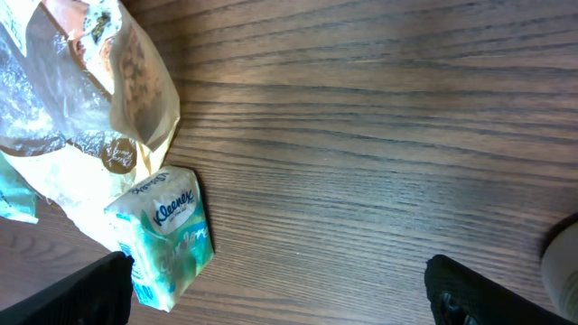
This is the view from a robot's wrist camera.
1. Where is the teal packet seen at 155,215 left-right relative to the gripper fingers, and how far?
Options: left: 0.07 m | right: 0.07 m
left: 0.07 m
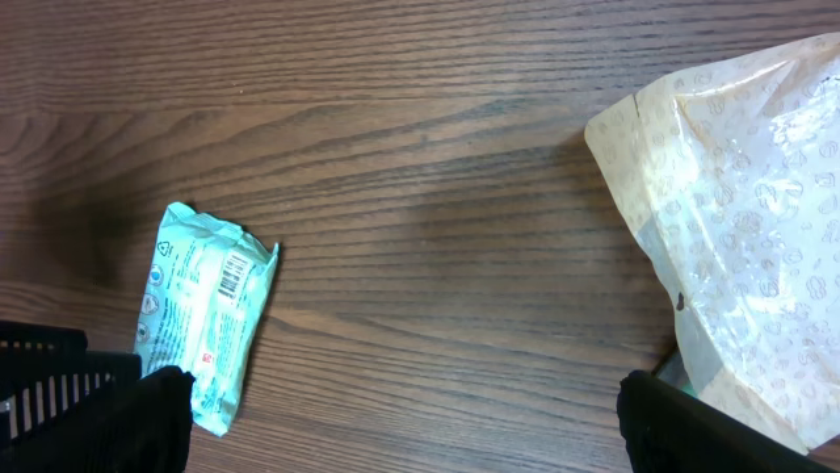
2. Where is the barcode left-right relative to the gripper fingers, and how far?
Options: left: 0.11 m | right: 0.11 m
left: 0.11 m
